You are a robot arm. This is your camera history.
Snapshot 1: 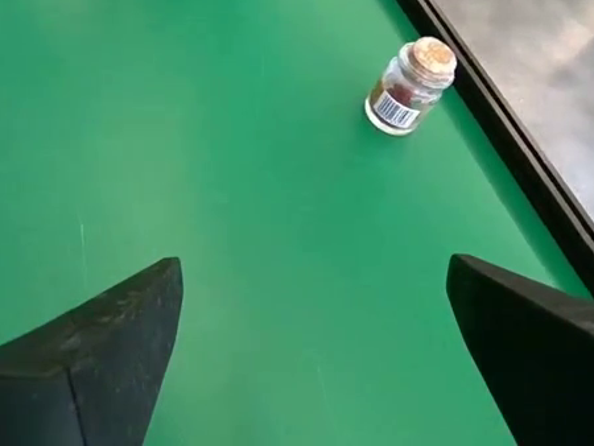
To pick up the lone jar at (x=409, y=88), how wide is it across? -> ~3.9cm
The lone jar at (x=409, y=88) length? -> ~6.7cm
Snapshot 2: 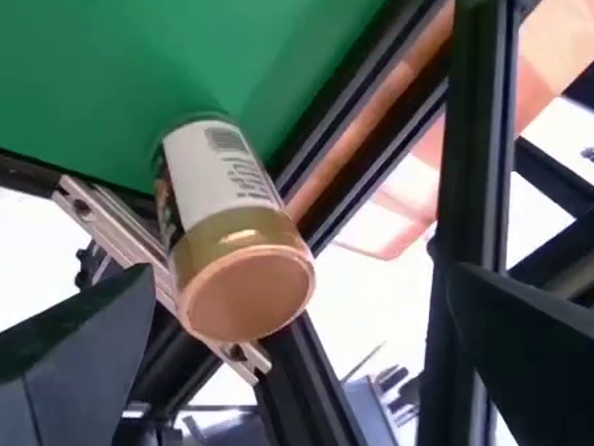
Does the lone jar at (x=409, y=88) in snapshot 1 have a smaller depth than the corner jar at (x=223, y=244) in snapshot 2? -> no
